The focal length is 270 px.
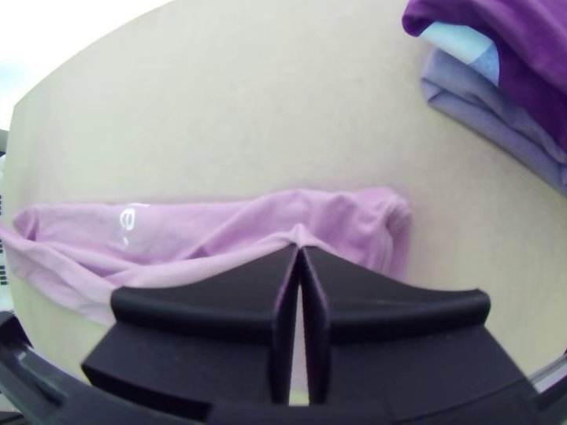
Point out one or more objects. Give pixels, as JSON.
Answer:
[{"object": "shirt", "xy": [191, 229]}]

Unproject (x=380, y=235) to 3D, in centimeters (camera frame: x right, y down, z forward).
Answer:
(5.6, 1.4, 15.1)

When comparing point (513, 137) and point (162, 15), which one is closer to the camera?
point (513, 137)

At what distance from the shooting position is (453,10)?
9.5 centimetres

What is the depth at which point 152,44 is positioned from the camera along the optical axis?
0.741ft

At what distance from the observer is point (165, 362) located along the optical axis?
0.04 m

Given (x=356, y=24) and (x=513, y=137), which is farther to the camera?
(x=356, y=24)

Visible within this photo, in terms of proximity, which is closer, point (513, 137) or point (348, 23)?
point (513, 137)

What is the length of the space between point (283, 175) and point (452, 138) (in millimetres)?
121

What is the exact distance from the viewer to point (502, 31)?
8.4 centimetres

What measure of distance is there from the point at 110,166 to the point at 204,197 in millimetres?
130

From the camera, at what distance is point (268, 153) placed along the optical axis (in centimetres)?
18.8

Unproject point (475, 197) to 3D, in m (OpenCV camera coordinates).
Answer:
(0.127, -0.007, 0.148)

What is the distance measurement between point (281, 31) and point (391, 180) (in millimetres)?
147

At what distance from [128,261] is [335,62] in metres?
0.23

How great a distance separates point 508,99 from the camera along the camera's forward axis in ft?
0.38

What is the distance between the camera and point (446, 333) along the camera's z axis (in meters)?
0.04

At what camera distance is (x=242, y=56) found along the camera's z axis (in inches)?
7.63
